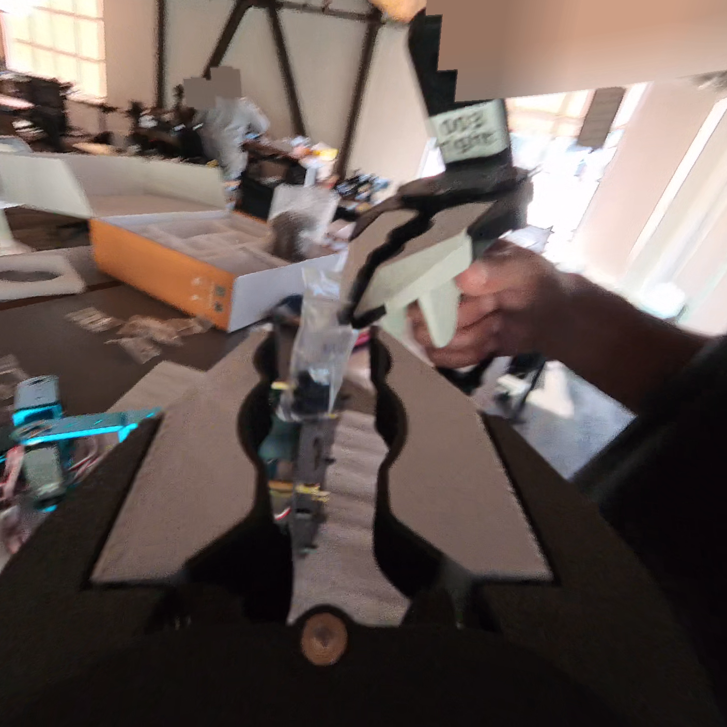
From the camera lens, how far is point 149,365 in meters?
0.476

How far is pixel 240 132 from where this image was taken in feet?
14.293

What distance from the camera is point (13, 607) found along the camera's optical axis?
53mm

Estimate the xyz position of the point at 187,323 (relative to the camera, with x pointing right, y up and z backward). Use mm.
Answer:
(-259, 57, -581)

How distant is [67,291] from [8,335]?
0.431ft

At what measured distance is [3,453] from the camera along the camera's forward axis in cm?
28.3

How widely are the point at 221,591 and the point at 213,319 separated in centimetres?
57.9

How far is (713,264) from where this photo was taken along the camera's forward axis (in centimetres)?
404.4

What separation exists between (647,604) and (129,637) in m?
0.072

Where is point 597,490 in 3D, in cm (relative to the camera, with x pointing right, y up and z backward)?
(14.0, -7.8, -26.7)

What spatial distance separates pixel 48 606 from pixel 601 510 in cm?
27.8

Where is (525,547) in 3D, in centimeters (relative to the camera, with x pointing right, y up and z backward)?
(2.5, -3.0, -6.9)

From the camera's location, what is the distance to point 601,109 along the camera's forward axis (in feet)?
7.800

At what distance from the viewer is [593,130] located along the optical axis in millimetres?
2429

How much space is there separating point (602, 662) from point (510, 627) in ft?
0.036

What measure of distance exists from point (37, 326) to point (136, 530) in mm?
561

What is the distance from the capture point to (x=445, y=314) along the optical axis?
211 millimetres

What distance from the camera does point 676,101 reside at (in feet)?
17.093
